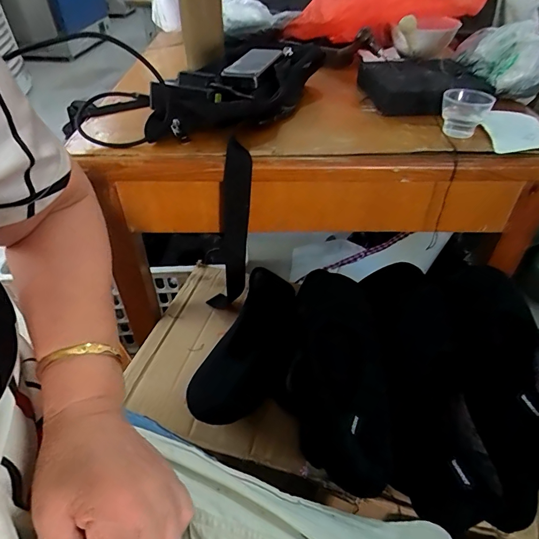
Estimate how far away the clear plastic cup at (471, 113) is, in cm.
48.4
